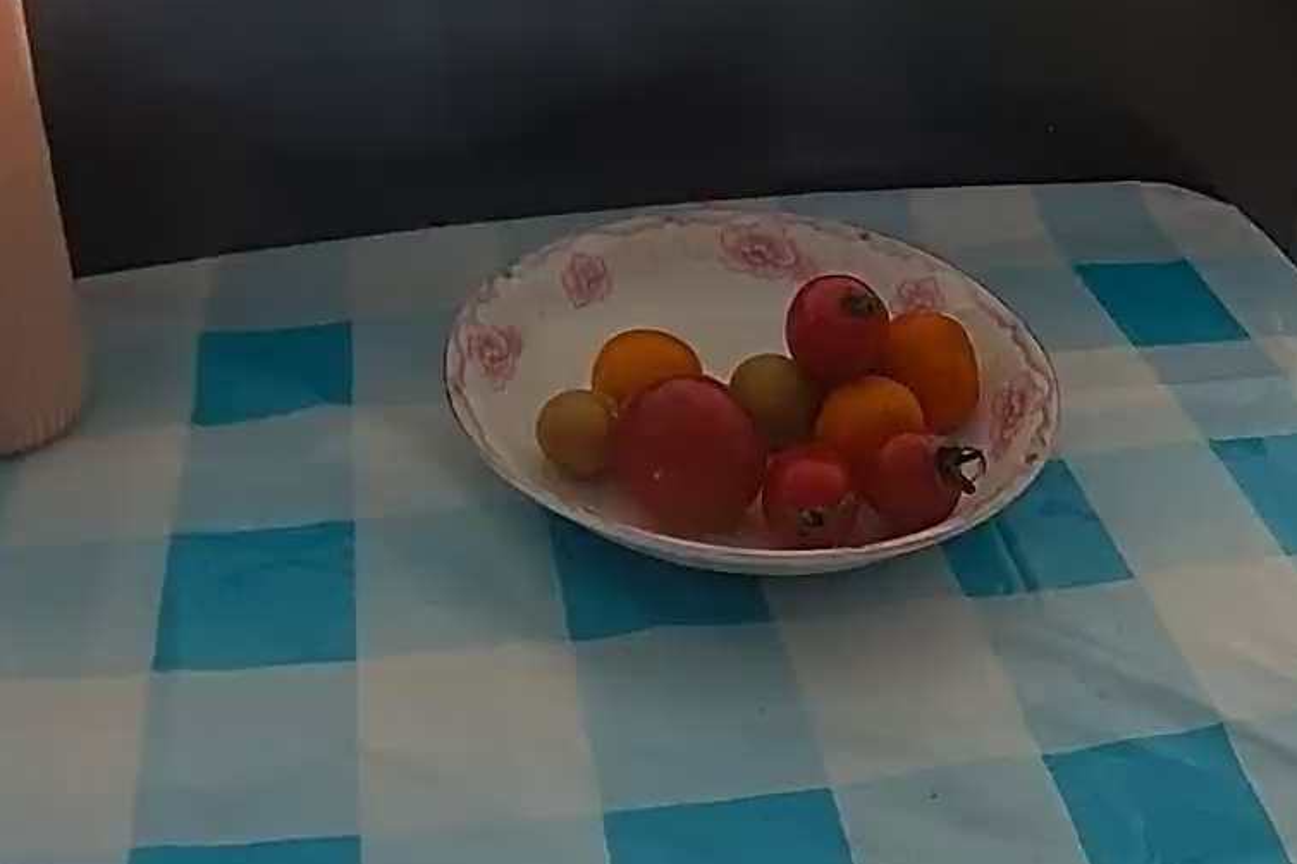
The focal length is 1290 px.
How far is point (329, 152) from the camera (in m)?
0.470
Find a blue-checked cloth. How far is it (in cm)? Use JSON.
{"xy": [479, 861], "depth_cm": 29.2}
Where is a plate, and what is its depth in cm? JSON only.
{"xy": [709, 271], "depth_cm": 44.0}
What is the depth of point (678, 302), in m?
0.435
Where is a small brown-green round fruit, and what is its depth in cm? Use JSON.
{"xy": [575, 419], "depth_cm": 36.2}
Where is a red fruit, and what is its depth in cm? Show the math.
Location: (688, 458)
Endpoints: (643, 392), (738, 522)
Size in the image = √((738 − 643)² + (522 − 392)²) = 161 px
Real size ≈ 4.4 cm
Depth = focal length × real size ÷ size in the image = 1290 × 4.4 ÷ 161 = 35.3 cm
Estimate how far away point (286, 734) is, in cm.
32.3
